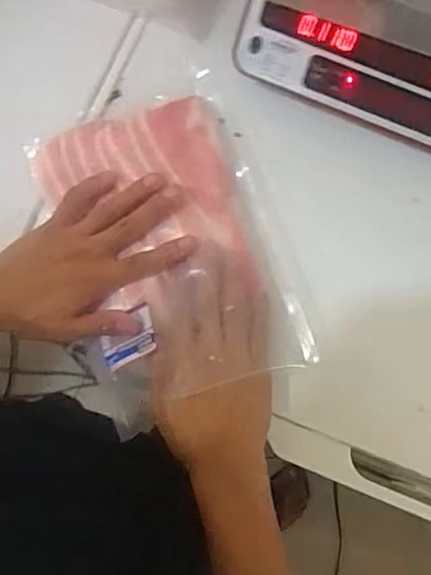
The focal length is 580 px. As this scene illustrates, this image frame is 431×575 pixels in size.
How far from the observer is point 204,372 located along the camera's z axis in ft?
1.539

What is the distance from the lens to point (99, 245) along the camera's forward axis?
52.0 cm

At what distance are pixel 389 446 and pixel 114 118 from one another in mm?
394

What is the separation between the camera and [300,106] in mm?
551

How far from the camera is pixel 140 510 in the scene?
1.654 feet

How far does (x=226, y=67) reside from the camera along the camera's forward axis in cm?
56.2

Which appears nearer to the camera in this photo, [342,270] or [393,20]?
[393,20]

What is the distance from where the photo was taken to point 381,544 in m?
1.413

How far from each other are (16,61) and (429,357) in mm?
496

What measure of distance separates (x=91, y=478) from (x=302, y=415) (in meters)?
0.194

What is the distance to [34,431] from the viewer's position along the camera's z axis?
1.677 feet

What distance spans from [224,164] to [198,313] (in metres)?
0.152

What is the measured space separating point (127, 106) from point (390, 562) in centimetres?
130.7

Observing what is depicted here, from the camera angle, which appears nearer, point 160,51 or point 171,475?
point 171,475

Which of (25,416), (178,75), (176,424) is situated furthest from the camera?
(178,75)

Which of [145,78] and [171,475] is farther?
[145,78]

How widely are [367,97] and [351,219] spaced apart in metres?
0.110

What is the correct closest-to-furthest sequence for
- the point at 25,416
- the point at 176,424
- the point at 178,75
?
the point at 176,424, the point at 25,416, the point at 178,75

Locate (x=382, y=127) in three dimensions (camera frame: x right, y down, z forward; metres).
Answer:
(0.154, -0.146, 0.536)

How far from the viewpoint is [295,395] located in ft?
1.683

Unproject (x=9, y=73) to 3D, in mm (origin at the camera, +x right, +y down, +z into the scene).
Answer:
(-204, -212, 598)

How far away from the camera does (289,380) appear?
514 mm

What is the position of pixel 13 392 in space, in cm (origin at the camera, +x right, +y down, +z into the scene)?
(-17.4, 9.1, 51.0)
